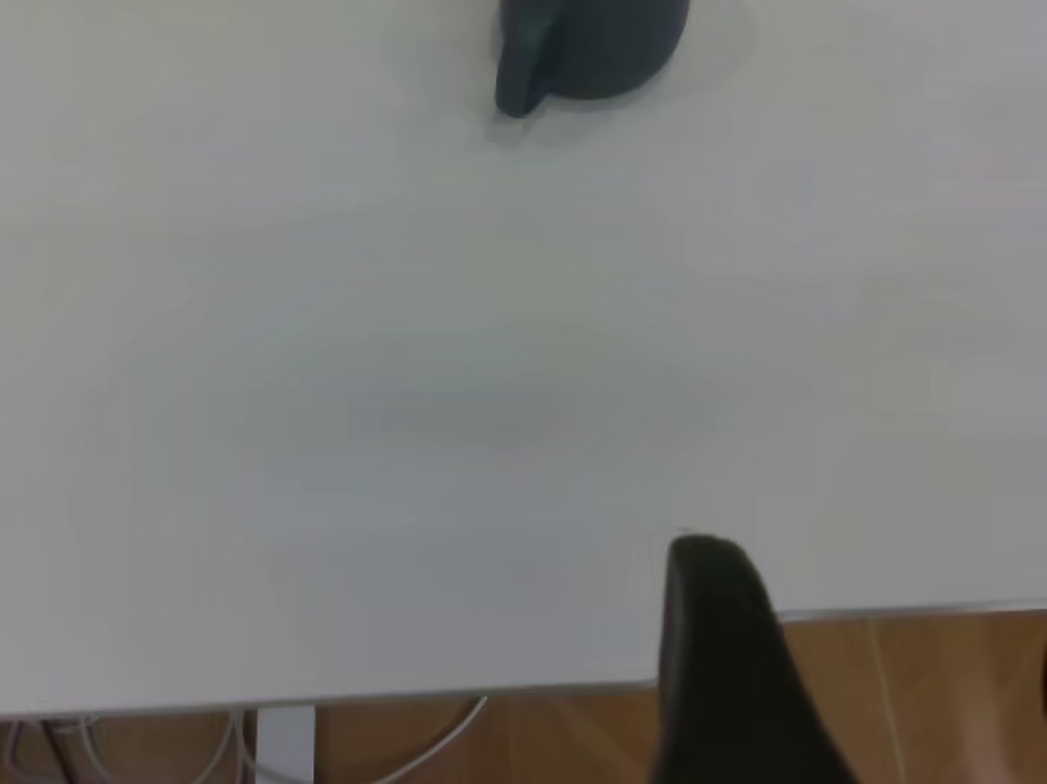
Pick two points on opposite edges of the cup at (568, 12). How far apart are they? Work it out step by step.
True span ≈ 8.8 cm
Edges: (500, 12), (686, 12)
Span in the image = 686 − 500 = 186 px
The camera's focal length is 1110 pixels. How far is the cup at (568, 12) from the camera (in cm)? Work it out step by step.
Distance from the camera = focal length × true span ÷ span in the image = 1110 × 8.8 ÷ 186 = 52.5 cm
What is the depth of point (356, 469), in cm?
47.5
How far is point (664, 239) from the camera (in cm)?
52.3
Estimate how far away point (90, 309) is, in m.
0.508
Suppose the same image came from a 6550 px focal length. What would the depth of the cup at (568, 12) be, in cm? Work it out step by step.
Distance from the camera = focal length × true span ÷ span in the image = 6550 × 8.8 ÷ 186 = 309.9 cm
